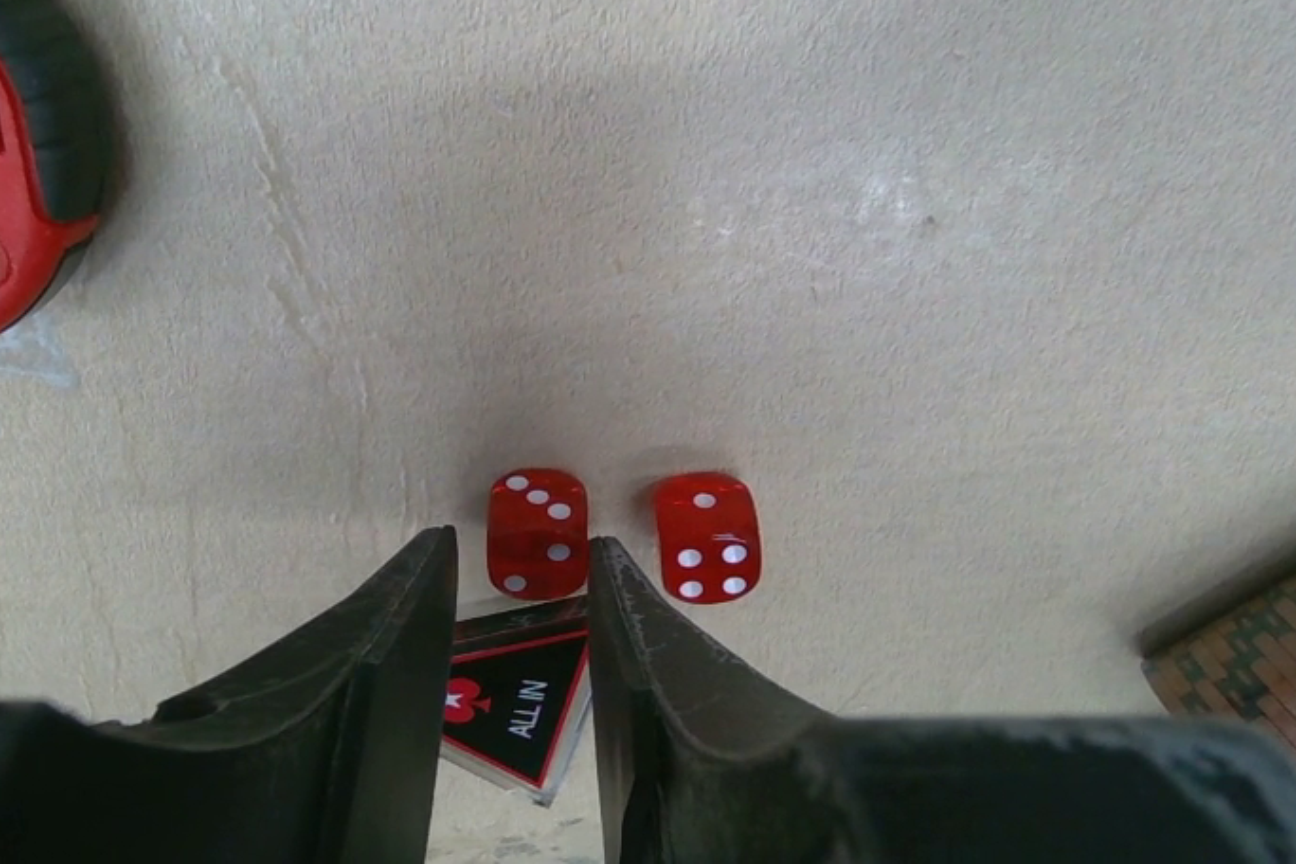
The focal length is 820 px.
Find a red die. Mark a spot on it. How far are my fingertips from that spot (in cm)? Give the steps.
Where the fingertips would meet: pixel (521, 548), depth ≈ 14.8 cm
Red die: pixel (709, 542), depth ≈ 14.5 cm
Forward = object depth - fingertip depth = 14.5 - 14.8 = -0.3 cm
Right of the fingertips ≈ 3.4 cm
Down from the fingertips ≈ -0.1 cm
Total distance = sqrt(forward^2 + right^2 + down^2) = sqrt((-0.3)^2 + 3.4^2 + (-0.1)^2) = 3.4 cm
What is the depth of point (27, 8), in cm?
9.8
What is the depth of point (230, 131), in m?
0.118
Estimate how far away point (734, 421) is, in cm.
14.6
